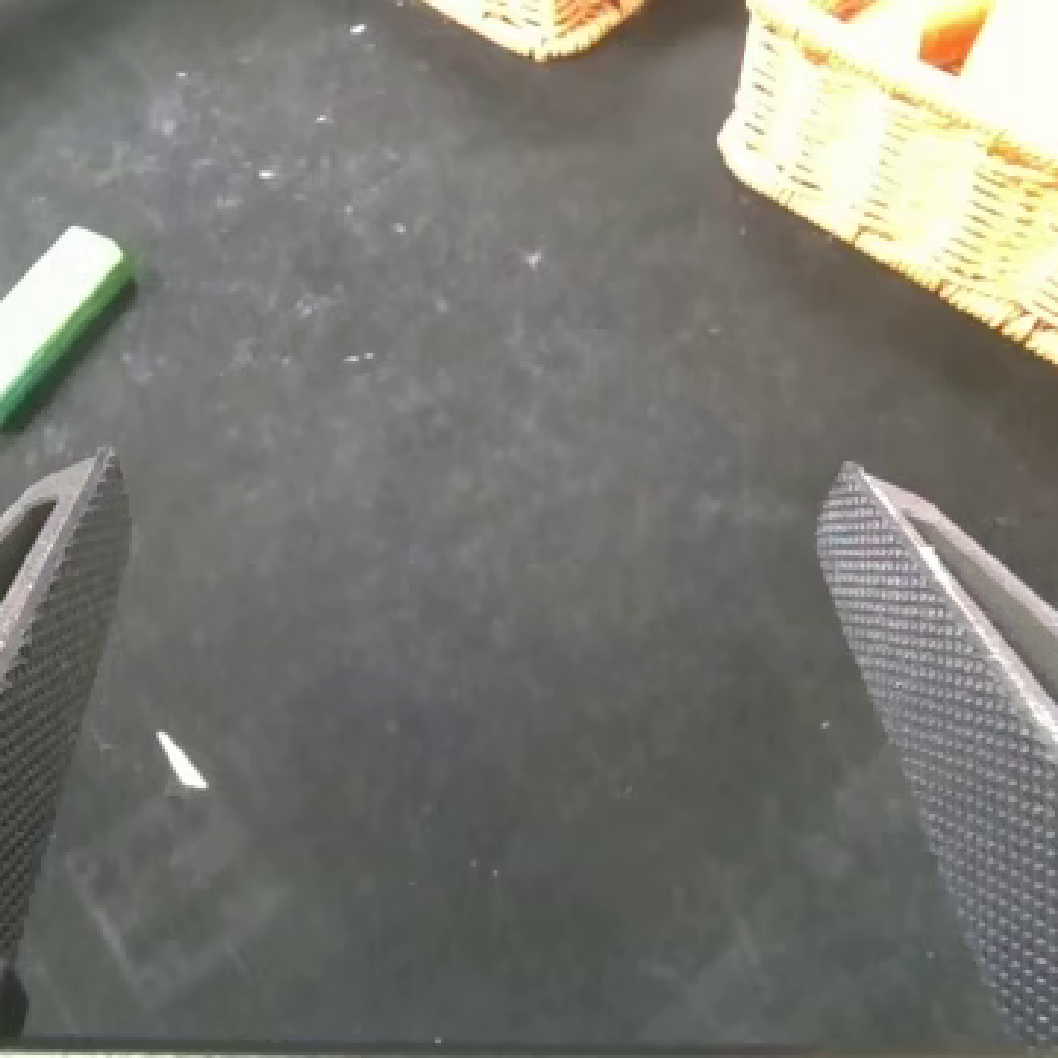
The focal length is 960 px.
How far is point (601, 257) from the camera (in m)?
0.34
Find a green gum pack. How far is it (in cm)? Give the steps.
Pixel: (33, 330)
Opposite edges: (4, 297), (70, 356)
Apparent size = √((70 - 4)² + (356 - 297)²) = 89 px
True size ≈ 3.3 cm
Distance from the camera = focal length · true size / apparent size = 960 · 3.3 / 89 = 35.6 cm
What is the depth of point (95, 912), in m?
0.27
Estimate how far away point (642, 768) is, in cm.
25.8
